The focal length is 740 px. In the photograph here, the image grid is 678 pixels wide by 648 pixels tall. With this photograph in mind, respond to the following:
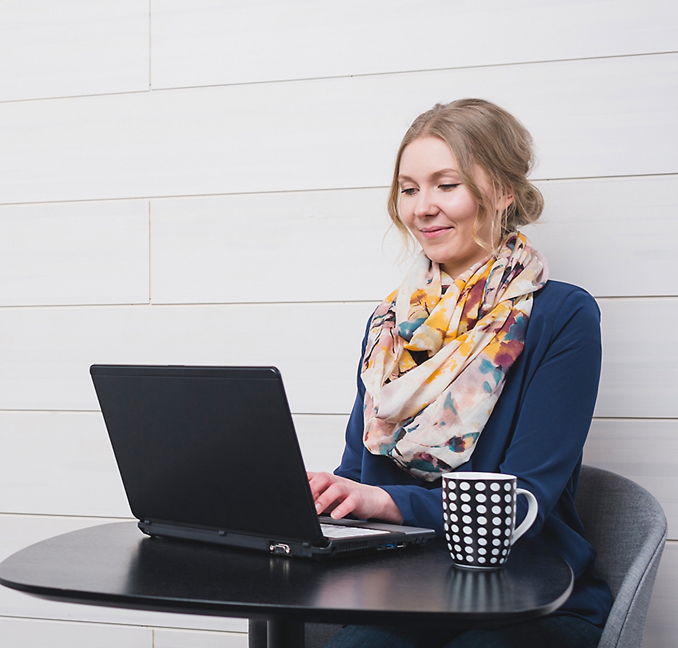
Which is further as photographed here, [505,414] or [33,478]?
[33,478]

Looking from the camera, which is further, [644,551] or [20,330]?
[20,330]

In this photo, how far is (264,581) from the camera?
0.82m

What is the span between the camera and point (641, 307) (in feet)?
5.81

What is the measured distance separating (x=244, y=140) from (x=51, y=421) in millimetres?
965

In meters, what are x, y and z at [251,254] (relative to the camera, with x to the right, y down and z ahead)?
(-0.23, -0.19, 1.99)

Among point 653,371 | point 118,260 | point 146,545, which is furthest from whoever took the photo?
point 118,260

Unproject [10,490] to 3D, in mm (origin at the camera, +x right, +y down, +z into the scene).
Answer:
(-949, 480, 2139)

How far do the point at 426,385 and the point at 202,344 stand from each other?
2.75 ft

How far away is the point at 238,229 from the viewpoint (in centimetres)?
200

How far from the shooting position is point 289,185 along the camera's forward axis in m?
1.97

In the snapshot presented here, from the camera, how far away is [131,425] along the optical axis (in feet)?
3.39

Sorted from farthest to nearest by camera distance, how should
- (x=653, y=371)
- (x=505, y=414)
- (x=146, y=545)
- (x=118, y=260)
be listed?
(x=118, y=260), (x=653, y=371), (x=505, y=414), (x=146, y=545)

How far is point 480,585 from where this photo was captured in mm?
805

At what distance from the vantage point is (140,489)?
1.07 m

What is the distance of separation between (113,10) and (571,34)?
124 cm

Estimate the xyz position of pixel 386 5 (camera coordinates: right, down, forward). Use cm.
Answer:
(12, -82, 190)

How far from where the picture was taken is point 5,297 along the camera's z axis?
2.14m

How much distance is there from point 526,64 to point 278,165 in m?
0.68

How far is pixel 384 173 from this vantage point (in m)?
1.92

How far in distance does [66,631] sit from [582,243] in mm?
1751

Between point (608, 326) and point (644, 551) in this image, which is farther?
point (608, 326)

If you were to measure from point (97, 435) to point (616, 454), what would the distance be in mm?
1383
